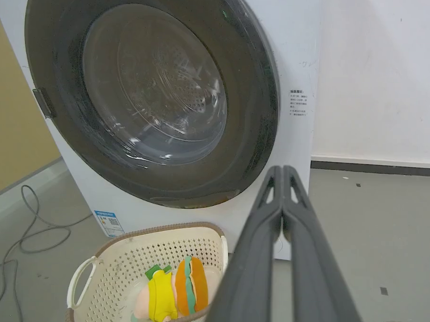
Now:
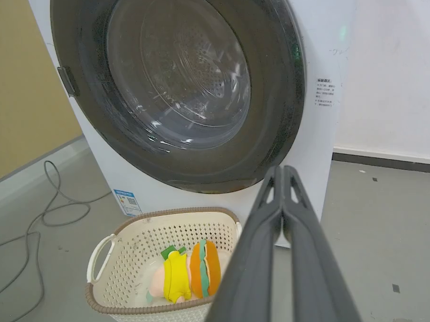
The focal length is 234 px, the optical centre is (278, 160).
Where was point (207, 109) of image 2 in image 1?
[188, 124]
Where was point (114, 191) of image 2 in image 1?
[94, 212]
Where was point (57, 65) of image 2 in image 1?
[32, 87]
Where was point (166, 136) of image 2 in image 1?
[145, 152]
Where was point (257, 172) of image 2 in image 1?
[240, 183]
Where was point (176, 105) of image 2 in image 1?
[156, 121]
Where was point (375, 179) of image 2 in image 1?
[358, 185]
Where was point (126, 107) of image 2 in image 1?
[103, 126]
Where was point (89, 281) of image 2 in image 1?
[69, 306]
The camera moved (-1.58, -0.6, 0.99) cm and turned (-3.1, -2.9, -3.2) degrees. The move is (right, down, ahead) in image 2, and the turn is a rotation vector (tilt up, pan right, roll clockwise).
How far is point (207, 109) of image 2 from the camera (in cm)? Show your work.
Match in image 1: (188, 124)
Lens distortion: small
Corrected for the turn = (188, 124) rotated by (3.1, 2.9, 3.2) degrees = (203, 107)
Parallax in x = 203 − 207 = -4 px, too small to triangulate
Depth ≈ 50.4 cm
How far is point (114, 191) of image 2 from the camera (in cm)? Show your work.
Match in image 1: (94, 212)
Lens distortion: small
Corrected for the turn = (94, 212) rotated by (3.1, 2.9, 3.2) degrees = (112, 188)
Parallax in y = 188 − 191 = -3 px, too small to triangulate
Depth ≈ 67.8 cm
